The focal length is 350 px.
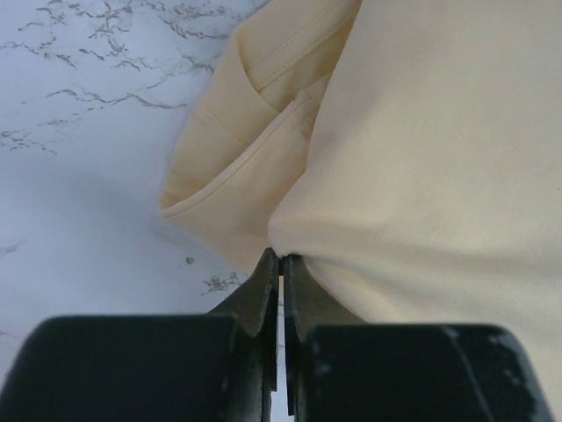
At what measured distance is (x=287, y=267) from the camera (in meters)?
0.116

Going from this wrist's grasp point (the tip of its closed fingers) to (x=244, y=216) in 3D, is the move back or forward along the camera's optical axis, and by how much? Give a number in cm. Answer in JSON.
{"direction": "forward", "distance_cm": 2.5}

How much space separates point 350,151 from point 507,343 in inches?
4.43

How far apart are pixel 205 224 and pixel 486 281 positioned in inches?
5.20

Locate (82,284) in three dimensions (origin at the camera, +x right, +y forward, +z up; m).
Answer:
(-0.113, 0.188, -0.040)

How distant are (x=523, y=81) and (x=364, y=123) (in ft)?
0.230

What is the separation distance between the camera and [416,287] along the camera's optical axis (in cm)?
14.6

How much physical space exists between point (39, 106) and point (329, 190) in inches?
6.05

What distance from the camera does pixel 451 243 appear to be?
0.144 metres

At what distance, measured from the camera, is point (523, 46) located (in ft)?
0.462

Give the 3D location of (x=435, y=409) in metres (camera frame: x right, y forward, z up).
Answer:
(0.013, 0.029, -0.017)

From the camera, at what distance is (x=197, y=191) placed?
0.177 meters

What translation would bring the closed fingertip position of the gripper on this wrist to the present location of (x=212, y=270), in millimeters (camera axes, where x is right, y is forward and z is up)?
(-39, 40, -13)

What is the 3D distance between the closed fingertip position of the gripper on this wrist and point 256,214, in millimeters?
33

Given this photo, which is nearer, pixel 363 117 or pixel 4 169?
pixel 363 117

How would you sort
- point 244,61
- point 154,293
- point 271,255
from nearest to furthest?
1. point 271,255
2. point 244,61
3. point 154,293

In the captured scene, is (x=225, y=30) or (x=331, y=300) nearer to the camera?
(x=331, y=300)

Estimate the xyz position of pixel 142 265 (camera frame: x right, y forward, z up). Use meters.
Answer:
(-0.078, 0.188, -0.029)

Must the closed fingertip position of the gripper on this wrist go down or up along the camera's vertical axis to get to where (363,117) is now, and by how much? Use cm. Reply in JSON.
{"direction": "up", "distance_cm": 5.7}

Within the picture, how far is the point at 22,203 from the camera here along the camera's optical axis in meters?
0.180

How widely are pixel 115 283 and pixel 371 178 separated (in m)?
0.148

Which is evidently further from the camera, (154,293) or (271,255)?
(154,293)

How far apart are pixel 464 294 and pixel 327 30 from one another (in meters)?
0.136

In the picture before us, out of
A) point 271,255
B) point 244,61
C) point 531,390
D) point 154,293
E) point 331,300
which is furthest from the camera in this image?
point 154,293

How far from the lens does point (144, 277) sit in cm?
18.9

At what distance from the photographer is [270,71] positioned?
0.552ft

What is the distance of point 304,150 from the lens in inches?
6.74
